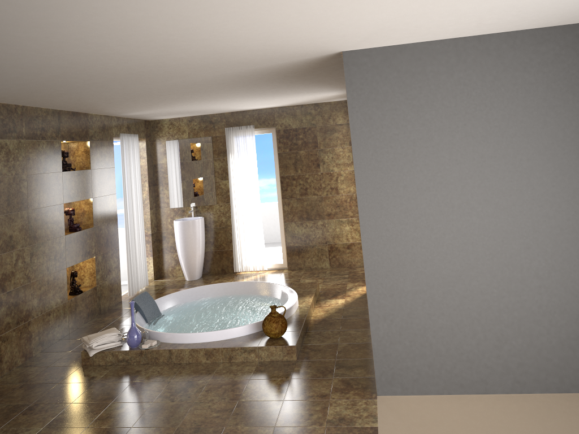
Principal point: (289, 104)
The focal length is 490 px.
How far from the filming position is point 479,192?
3.48 m

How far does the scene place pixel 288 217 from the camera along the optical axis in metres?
7.49

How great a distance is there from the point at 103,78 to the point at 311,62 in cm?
170

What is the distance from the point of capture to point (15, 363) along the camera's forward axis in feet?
15.0

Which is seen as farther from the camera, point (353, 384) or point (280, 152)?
point (280, 152)

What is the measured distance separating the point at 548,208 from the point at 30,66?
12.1 feet

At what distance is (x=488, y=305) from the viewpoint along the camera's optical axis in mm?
3409

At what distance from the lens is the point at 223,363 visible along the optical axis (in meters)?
4.25

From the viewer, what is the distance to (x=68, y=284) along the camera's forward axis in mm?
5917

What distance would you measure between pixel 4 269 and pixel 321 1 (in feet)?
13.4

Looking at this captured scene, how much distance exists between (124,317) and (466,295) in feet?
13.7

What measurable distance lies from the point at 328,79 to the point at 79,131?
3.15 m

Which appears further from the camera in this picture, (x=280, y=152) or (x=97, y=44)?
(x=280, y=152)

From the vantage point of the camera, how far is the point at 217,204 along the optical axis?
7.69 meters

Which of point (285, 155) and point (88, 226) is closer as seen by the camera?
point (88, 226)

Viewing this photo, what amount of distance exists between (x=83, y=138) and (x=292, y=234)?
3345mm

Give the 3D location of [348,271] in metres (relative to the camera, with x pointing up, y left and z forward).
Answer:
(-2.41, -0.84, 7.04)

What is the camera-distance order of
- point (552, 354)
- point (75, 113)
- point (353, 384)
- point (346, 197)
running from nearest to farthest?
point (552, 354) → point (353, 384) → point (75, 113) → point (346, 197)

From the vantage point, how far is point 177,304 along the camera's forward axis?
5831 millimetres

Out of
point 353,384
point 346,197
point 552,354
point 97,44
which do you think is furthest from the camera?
point 346,197

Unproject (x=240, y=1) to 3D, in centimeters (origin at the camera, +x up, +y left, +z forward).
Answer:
(49, 24, 232)

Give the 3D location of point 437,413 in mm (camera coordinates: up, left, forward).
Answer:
(-2013, -967, 3184)

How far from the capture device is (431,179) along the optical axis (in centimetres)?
354
